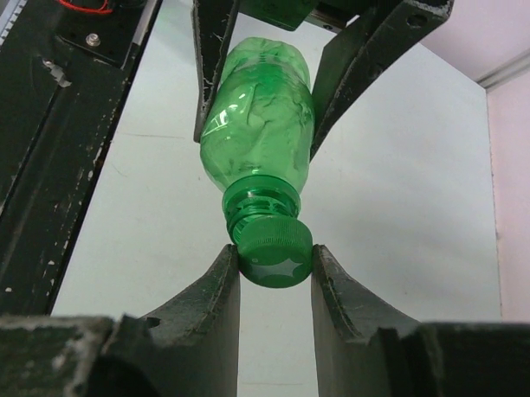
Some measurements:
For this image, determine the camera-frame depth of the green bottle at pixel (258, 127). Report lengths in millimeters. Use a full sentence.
The range from the camera to the green bottle at pixel (258, 127) is 166mm.
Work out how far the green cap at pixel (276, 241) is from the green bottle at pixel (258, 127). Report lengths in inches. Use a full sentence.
The 3D distance between the green cap at pixel (276, 241) and the green bottle at pixel (258, 127) comes to 2.4in.
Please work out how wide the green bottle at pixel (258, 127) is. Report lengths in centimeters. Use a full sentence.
From the image, the width of the green bottle at pixel (258, 127) is estimated at 5.0cm.
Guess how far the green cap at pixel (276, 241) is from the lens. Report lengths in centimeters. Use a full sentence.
From where the picture was taken, the green cap at pixel (276, 241) is about 12.8cm away.
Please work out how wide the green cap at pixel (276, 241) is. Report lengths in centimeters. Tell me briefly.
The width of the green cap at pixel (276, 241) is 2.5cm.
